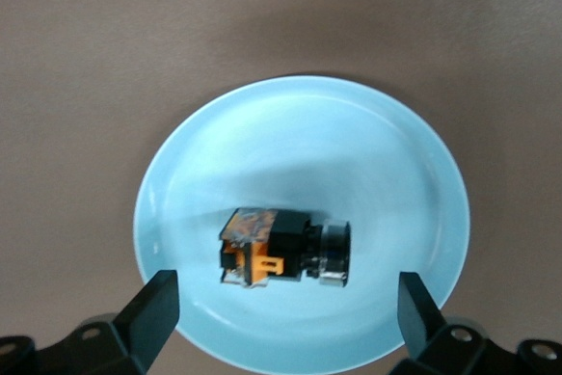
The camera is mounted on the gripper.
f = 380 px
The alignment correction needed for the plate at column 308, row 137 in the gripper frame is 0.3 inches to the right and 2.6 inches up.
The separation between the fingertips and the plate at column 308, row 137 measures 3.2 inches.
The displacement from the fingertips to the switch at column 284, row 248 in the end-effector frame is 0.1 inches to the left, 0.5 inches up and 0.9 inches forward.
